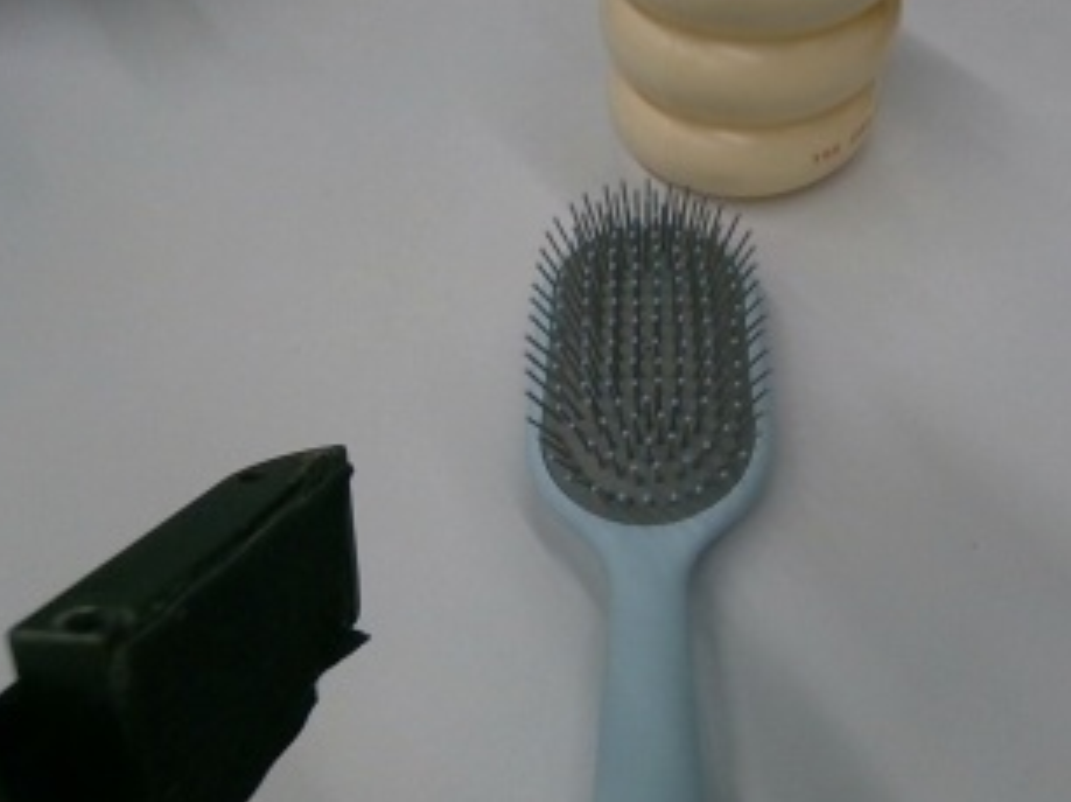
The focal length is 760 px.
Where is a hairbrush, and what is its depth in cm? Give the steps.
Position in the image: (649, 355)
Opposite edges: (558, 509), (747, 509)
Span in pixels = 747 − 558 = 189 px
True span ≈ 5.1 cm
Depth = focal length × true span ÷ span in pixels = 760 × 5.1 ÷ 189 = 20.5 cm
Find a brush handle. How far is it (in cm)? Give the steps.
Position in the image: (649, 768)
Opposite edges: (603, 688), (691, 688)
Span in pixels = 691 − 603 = 88 px
True span ≈ 2.1 cm
Depth = focal length × true span ÷ span in pixels = 760 × 2.1 ÷ 88 = 18.1 cm
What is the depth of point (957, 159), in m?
0.291
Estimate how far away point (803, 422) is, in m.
0.237
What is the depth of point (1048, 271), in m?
0.263
